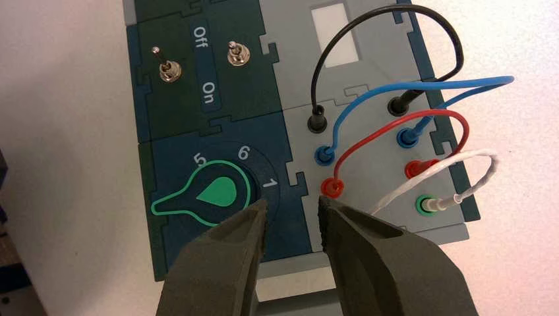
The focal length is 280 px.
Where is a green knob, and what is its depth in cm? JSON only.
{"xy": [213, 193], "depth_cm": 17.5}
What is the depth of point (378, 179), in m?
0.188
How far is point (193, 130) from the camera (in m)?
0.205
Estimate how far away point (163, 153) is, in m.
0.205
